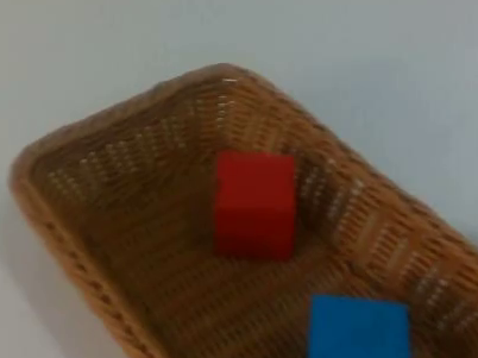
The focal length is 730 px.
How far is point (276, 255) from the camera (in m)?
0.474
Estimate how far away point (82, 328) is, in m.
0.455
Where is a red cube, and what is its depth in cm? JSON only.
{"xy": [253, 203], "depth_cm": 44.4}
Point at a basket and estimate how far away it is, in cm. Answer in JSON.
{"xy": [112, 112], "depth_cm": 49.6}
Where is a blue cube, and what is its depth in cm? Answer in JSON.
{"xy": [358, 356], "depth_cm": 37.4}
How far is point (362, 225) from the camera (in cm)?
46.4
